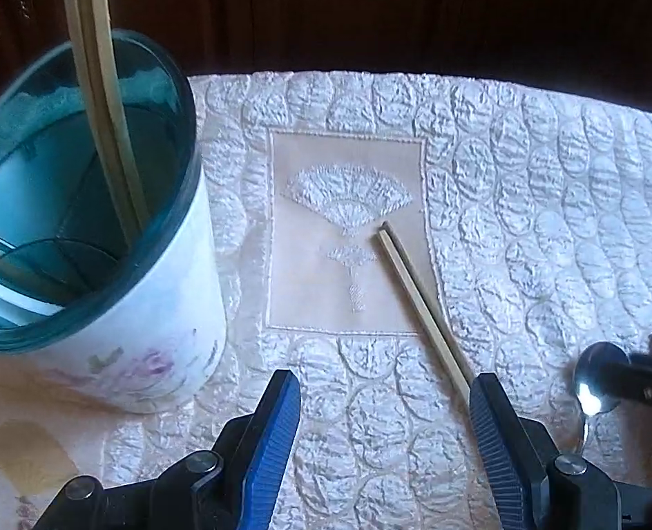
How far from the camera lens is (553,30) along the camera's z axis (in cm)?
72.0

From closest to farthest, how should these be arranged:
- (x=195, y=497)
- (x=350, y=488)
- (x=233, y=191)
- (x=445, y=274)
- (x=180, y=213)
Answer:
(x=195, y=497) → (x=180, y=213) → (x=350, y=488) → (x=445, y=274) → (x=233, y=191)

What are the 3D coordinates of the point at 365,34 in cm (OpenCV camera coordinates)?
(6.2, -43.3, 71.2)

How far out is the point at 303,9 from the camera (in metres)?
0.652

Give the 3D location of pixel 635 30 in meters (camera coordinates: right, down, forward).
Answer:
(0.633, -0.516, 0.623)

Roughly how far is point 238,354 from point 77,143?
13.1 cm

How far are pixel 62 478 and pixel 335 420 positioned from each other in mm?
150

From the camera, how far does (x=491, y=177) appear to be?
0.872ft

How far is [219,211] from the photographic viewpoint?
257 mm

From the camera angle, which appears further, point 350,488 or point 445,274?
point 445,274

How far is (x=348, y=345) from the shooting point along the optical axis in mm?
218

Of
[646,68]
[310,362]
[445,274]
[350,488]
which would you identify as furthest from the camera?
[646,68]

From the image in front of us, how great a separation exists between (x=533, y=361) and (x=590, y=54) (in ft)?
3.067

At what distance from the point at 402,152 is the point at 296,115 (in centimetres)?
7.2

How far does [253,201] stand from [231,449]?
0.633 feet

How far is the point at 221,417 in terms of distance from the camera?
19.4cm

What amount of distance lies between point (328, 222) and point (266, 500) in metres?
0.194

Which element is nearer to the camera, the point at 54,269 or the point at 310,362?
the point at 54,269

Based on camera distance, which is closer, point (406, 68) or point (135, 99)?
point (135, 99)

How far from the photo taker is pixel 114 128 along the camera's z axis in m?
0.151

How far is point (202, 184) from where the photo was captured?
136 mm

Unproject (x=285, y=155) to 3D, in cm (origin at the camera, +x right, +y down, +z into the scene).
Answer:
(-2.7, -6.9, 26.4)

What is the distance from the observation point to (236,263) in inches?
9.57
